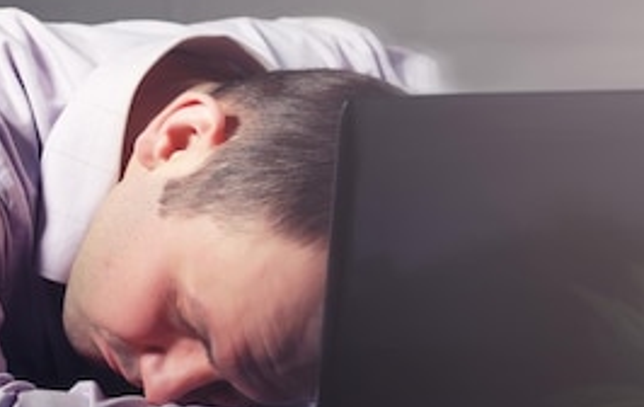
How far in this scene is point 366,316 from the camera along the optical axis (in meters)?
0.71

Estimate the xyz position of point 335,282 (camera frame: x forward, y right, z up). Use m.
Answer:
(0.71, 0.01, -0.03)

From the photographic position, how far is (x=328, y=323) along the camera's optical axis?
0.71m

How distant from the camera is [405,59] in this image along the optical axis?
5.12 feet

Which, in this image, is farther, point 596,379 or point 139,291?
point 139,291

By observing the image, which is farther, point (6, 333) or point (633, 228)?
point (6, 333)

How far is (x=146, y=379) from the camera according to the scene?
1165mm

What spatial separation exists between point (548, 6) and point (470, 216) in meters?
2.31

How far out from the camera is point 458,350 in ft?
2.33

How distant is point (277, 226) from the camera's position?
110cm

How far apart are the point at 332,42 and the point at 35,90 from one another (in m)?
0.26

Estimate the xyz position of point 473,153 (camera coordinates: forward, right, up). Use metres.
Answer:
(0.71, 0.06, 0.02)

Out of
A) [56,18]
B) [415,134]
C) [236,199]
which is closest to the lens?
[415,134]

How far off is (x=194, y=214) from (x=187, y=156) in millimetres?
57

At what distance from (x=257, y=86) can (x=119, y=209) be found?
0.41 ft

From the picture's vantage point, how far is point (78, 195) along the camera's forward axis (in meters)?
1.23

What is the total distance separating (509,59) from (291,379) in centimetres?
190

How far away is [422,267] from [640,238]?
0.08m

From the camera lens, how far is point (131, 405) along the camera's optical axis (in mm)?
1125

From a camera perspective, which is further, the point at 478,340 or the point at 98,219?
the point at 98,219

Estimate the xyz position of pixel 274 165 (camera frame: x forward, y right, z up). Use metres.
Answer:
(1.13, -0.03, 0.02)

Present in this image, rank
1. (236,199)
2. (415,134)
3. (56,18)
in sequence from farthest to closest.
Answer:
(56,18), (236,199), (415,134)

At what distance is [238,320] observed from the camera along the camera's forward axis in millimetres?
1104
